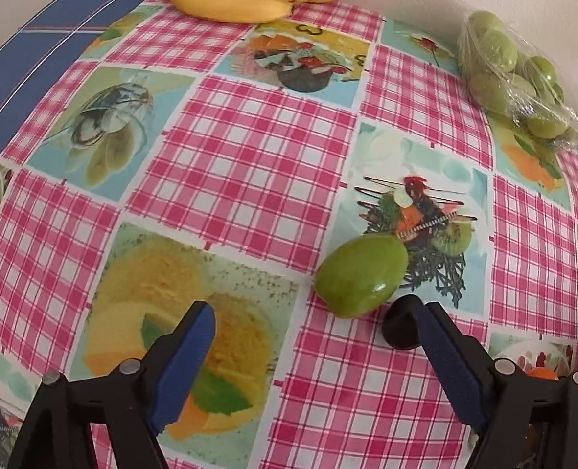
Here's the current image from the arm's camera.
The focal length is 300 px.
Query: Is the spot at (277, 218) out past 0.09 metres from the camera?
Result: Yes.
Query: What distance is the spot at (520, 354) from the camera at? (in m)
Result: 0.156
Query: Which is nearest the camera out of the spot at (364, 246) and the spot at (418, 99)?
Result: spot at (364, 246)
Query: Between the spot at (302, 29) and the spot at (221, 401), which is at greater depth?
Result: spot at (302, 29)
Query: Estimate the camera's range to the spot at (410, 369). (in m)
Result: 0.151
